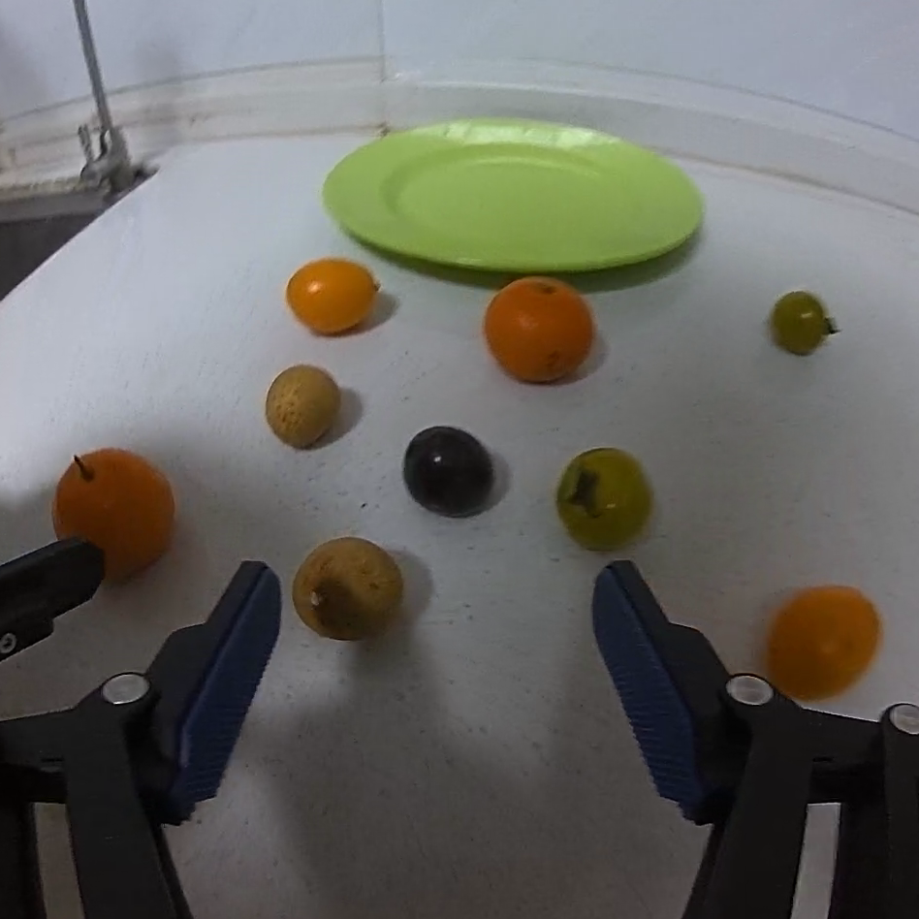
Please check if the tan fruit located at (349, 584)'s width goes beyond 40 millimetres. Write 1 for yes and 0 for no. 0
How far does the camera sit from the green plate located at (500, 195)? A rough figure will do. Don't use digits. three hundred thirty-nine millimetres
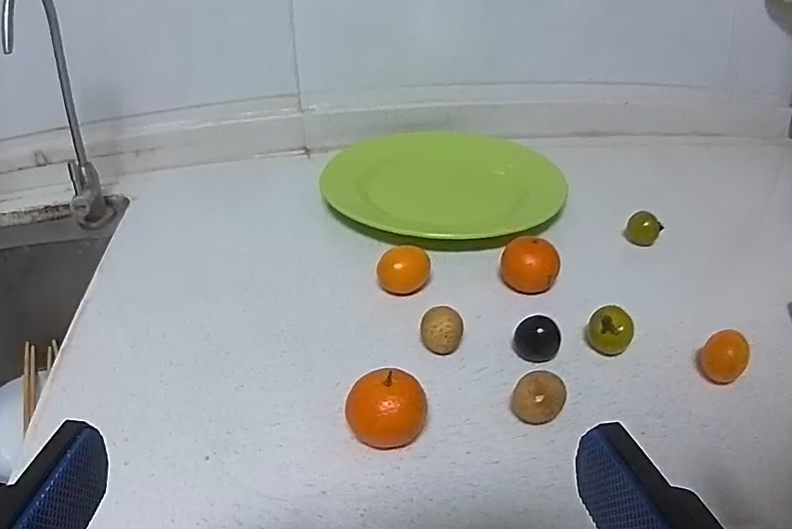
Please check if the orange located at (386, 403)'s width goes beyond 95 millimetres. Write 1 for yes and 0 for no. 0
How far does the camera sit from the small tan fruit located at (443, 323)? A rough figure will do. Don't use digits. three hundred twenty-three millimetres
